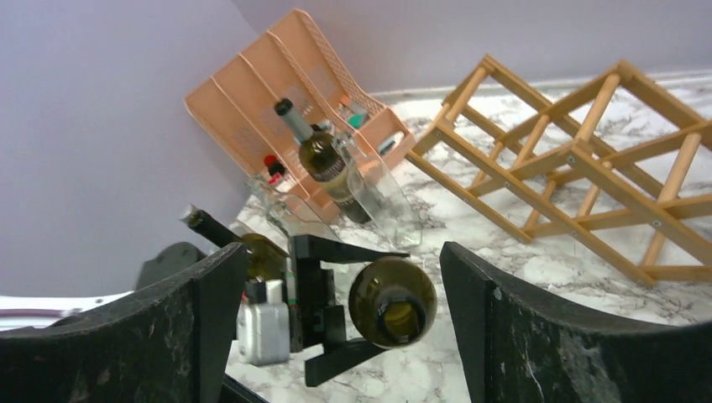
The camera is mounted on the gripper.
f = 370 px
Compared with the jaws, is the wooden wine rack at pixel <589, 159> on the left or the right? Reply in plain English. The wooden wine rack at pixel <589, 159>? right.
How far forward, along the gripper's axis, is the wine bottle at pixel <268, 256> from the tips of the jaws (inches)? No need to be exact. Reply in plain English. Looks like 8 inches.
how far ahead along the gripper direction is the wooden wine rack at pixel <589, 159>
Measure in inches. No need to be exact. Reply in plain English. 7 inches along the approach axis.
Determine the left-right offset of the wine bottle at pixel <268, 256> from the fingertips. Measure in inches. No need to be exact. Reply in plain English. Roughly 5 inches left.
